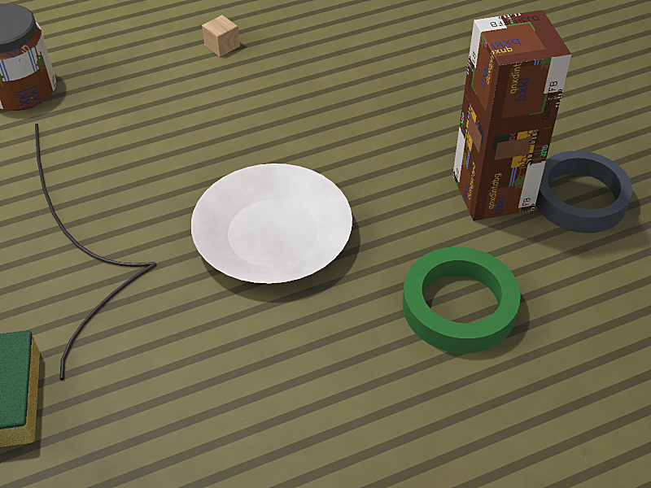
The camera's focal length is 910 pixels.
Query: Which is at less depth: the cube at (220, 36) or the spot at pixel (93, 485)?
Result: spot at pixel (93, 485)
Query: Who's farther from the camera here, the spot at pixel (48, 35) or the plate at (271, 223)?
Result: spot at pixel (48, 35)
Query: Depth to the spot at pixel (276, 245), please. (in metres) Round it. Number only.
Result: 0.94
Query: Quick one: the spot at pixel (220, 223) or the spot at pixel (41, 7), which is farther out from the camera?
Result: spot at pixel (41, 7)
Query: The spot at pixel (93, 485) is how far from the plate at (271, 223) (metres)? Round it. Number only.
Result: 0.32
